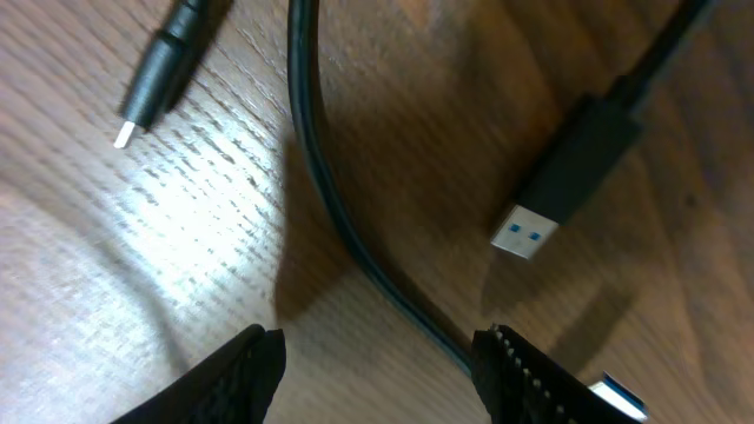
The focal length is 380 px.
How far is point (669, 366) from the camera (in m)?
0.119
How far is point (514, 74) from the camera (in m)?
0.084
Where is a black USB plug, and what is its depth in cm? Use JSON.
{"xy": [597, 133], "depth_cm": 8.2}
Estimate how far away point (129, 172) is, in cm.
8.7
